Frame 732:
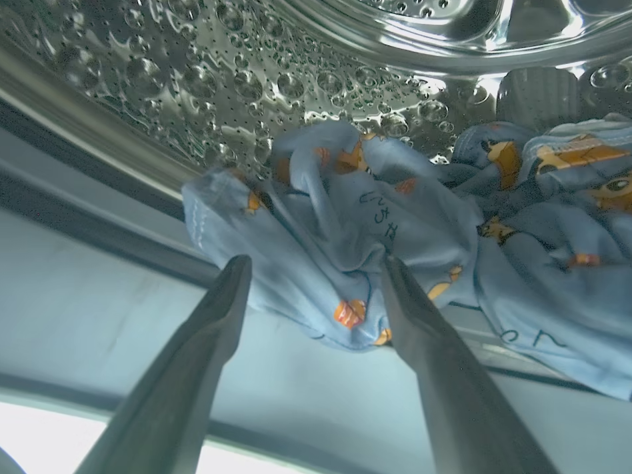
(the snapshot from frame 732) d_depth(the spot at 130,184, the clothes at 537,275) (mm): 53
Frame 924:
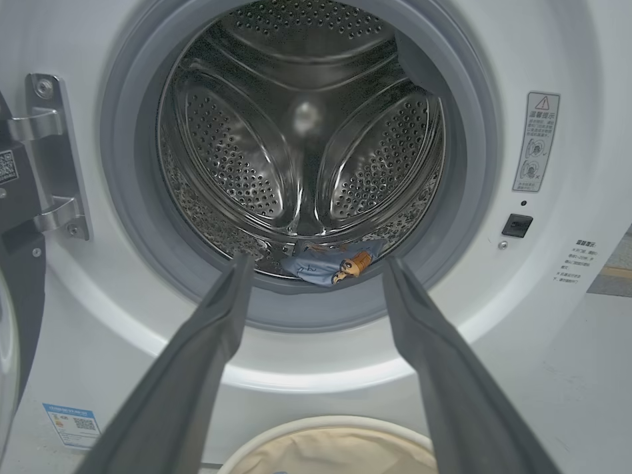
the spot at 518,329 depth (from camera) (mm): 350
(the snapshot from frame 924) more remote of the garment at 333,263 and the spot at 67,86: garment at 333,263
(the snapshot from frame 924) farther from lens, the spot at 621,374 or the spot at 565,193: spot at 621,374
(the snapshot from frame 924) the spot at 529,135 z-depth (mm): 273
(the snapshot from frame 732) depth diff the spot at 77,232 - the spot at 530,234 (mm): 25
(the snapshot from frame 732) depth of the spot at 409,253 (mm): 119
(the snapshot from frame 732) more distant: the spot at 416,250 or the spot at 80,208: spot at 80,208
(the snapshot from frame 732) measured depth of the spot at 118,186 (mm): 161
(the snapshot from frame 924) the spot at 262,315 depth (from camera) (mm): 382
